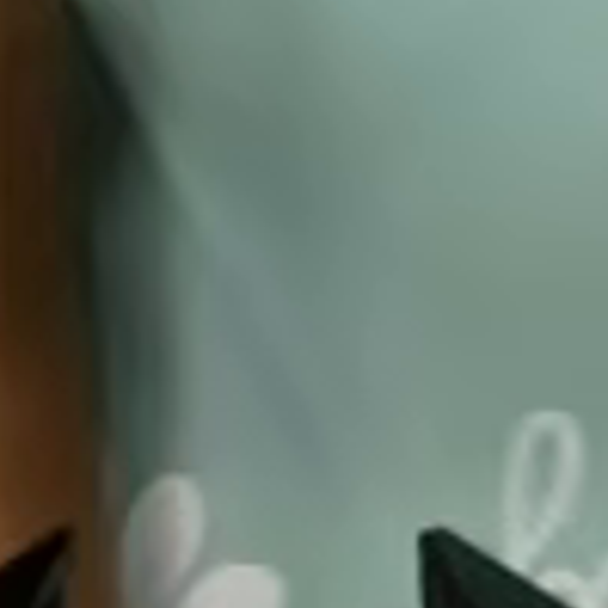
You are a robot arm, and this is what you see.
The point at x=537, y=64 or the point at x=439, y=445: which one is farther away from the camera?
point at x=439, y=445
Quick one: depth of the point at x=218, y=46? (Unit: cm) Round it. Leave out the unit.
20
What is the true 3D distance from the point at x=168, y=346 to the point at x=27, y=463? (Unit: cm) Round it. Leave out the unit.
3
